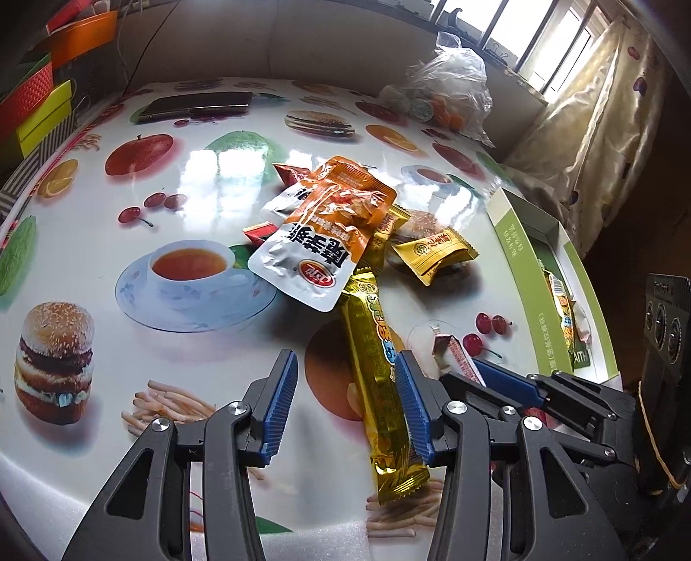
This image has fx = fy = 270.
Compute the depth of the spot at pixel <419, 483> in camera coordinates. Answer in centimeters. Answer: The depth is 9.9 centimeters.
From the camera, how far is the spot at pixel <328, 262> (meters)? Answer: About 0.151 meters.
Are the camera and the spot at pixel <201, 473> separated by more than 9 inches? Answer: no
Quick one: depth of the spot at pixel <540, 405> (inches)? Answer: Around 4.4 inches.
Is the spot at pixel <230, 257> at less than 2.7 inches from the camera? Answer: no
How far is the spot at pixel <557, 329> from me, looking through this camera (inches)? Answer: The camera is 6.8 inches from the spot at pixel <557, 329>.
